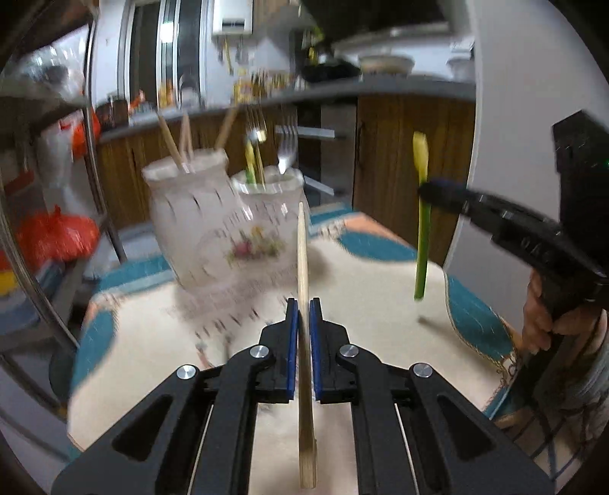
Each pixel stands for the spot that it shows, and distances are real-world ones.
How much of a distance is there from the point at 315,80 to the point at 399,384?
1.331 m

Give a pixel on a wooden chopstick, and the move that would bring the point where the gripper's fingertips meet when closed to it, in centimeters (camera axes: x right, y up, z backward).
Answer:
[303, 259], offset (0.2, 2.8, -2.5)

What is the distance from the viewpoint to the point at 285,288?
24.5 centimetres

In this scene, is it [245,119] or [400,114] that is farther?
[245,119]

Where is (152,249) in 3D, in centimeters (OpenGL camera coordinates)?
(-94.7, 0.2, -127.9)

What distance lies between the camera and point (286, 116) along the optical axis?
101.2 cm

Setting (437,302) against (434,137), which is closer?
(437,302)

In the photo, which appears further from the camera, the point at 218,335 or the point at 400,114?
the point at 400,114

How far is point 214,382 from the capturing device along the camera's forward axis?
7.0 cm

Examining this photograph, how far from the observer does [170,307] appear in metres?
0.213

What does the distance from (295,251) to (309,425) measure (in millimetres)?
198

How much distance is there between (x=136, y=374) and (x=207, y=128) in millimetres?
1566

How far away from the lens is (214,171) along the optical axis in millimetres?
187

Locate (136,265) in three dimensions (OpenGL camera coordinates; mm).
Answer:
(-229, -21, -267)

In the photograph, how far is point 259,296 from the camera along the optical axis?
234 millimetres

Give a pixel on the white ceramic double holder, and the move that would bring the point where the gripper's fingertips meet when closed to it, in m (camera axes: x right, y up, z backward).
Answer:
[225, 232], offset (-0.070, 0.051, -0.078)

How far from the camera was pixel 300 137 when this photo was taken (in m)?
0.968

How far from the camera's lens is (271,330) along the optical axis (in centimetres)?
9.7

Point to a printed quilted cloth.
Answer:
[380,289]

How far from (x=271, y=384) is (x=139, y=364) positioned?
16.5 cm
